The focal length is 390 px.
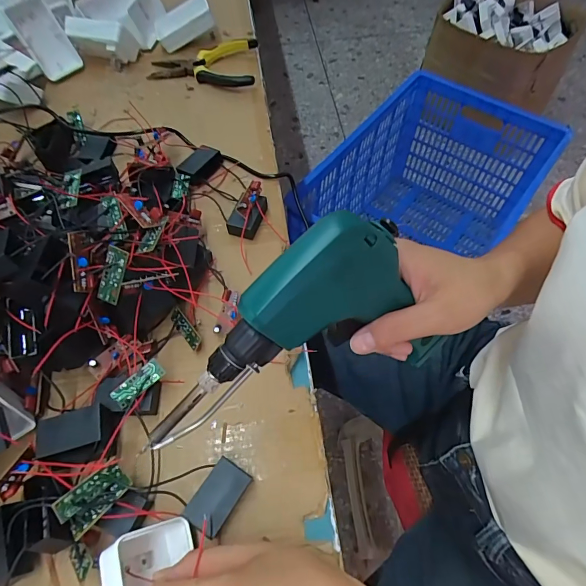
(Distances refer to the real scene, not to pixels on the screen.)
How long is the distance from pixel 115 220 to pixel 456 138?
118.2 centimetres

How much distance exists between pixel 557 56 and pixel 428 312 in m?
1.540

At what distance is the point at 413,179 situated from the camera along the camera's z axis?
143.1 cm

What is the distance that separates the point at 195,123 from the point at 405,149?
98.4 cm

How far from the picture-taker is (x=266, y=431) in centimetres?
32.4

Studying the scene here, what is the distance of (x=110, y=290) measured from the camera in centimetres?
30.1

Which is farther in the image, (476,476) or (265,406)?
(476,476)

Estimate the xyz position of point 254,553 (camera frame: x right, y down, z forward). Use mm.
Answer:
(-24, 164, 244)

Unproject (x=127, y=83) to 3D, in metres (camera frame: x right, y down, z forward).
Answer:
(-0.231, -0.292, 0.543)

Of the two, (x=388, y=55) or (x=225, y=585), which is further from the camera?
(x=388, y=55)

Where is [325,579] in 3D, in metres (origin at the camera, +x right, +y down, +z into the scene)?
(0.019, 0.168, 0.228)

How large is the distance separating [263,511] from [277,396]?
8.7 centimetres

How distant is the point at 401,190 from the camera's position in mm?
1428

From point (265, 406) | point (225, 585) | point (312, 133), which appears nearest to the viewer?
point (225, 585)

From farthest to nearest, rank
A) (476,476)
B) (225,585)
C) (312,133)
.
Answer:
1. (312,133)
2. (476,476)
3. (225,585)

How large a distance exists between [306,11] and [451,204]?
1410mm

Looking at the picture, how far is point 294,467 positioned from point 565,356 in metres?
0.206

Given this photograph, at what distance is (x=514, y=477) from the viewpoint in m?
0.284

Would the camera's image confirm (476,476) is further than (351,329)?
Yes

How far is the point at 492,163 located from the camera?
1211 mm

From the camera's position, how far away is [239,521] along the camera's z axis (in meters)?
0.290

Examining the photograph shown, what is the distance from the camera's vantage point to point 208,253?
1.286 ft

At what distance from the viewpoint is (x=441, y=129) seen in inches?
49.82
